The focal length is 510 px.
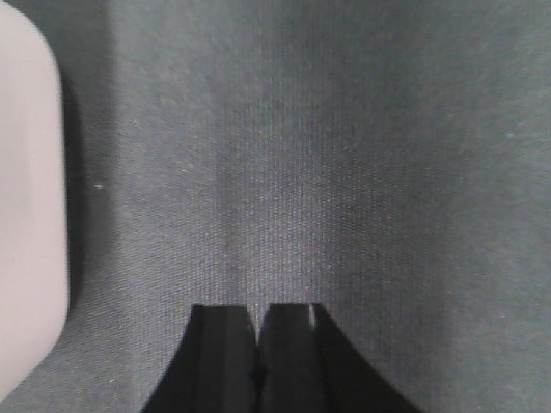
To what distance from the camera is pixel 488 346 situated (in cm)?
24.6

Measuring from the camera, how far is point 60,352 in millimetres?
258

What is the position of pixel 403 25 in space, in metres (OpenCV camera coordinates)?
(0.057, -0.081, 0.233)

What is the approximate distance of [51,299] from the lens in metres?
0.20

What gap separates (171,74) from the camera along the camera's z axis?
24.6 centimetres

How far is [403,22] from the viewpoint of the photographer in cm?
23.3

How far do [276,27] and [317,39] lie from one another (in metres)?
0.02

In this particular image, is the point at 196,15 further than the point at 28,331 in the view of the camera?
Yes

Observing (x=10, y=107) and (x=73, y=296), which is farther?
(x=73, y=296)

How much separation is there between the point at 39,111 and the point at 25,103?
16 mm

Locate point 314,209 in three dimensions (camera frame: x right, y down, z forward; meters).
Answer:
(0.019, 0.001, 0.248)

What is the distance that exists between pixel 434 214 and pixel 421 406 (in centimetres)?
9.3

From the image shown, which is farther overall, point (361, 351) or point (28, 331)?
point (361, 351)

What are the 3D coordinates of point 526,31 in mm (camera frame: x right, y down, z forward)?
(108, -75, 227)

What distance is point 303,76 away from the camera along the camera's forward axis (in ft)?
0.79

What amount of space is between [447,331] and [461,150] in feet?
0.28

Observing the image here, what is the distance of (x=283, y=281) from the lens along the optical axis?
0.25 metres

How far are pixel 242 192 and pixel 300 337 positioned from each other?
156 mm

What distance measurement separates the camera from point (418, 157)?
9.43 inches

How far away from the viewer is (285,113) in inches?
9.59

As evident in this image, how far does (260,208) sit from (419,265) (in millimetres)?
80
